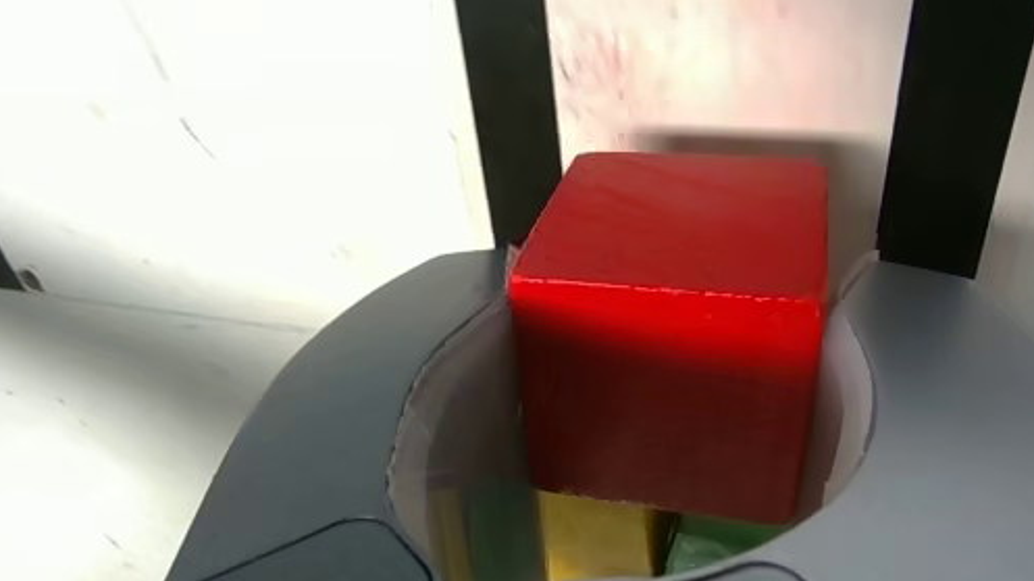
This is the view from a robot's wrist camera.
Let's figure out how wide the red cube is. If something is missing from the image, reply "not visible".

4 cm

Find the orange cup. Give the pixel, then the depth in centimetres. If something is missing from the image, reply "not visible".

not visible

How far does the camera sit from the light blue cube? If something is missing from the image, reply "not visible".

not visible

